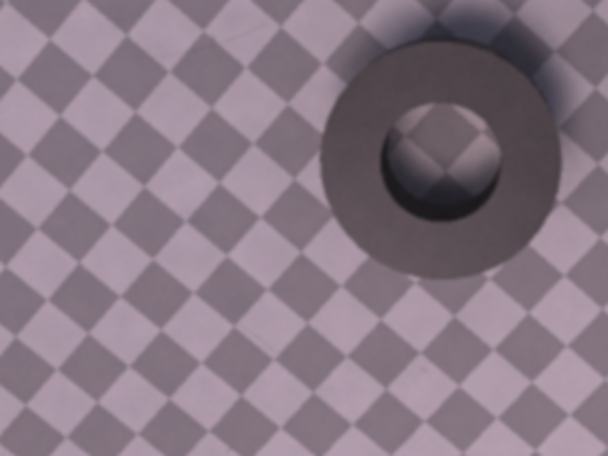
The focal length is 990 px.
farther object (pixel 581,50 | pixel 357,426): Pixel 357,426.
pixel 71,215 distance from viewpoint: 30 cm.
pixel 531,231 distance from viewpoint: 26 cm.
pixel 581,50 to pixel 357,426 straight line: 13 cm.
